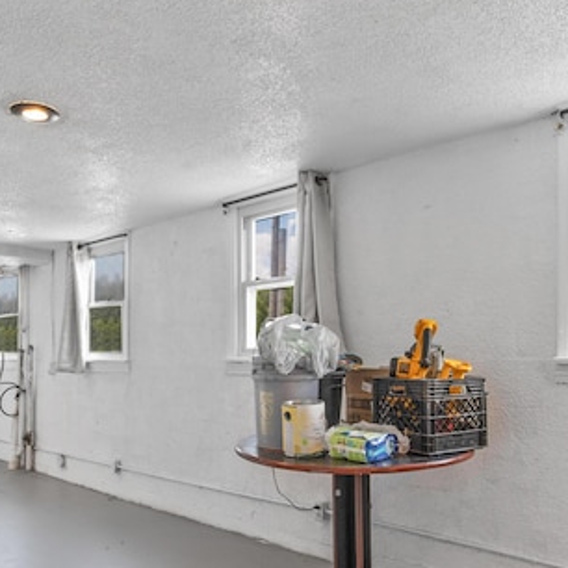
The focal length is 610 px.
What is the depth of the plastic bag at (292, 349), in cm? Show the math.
Opposite edges: (257, 345), (341, 346)
Real span ≈ 39.9 cm
Apparent span = √((341 - 257)² + (346 - 345)²) = 84 px
Depth = focal length · real span / apparent span = 610 · 39.9 / 84 = 289.8 cm
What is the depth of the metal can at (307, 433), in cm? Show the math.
Opposite edges: (304, 401), (304, 457)
Real span ≈ 24.1 cm
Apparent span = 457 - 401 = 56 px
Depth = focal length · real span / apparent span = 610 · 24.1 / 56 = 262.5 cm
